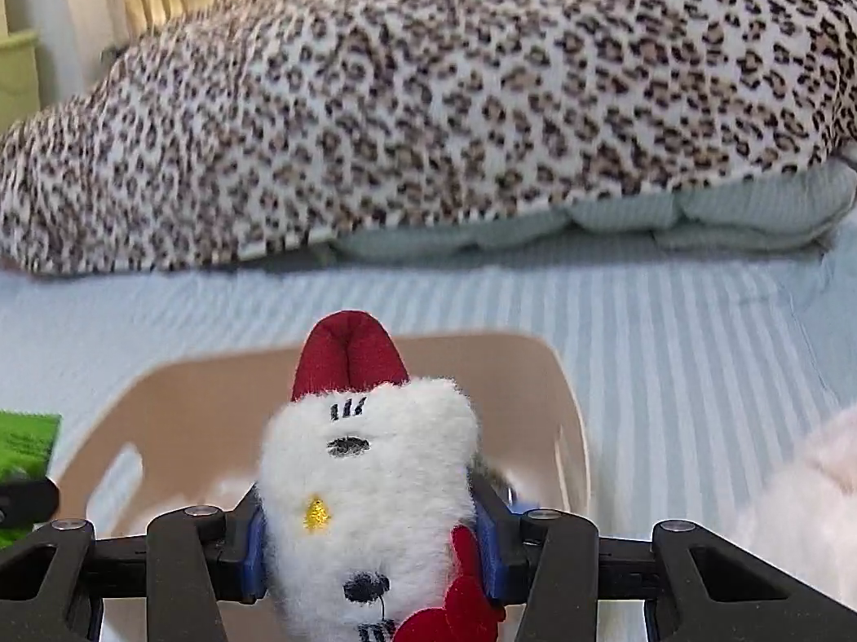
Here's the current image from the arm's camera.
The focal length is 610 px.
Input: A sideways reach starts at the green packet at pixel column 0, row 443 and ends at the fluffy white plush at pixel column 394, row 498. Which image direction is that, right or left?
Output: right
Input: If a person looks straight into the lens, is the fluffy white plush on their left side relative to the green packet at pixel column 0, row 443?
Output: yes
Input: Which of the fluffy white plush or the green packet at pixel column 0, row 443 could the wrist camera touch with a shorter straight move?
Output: the fluffy white plush
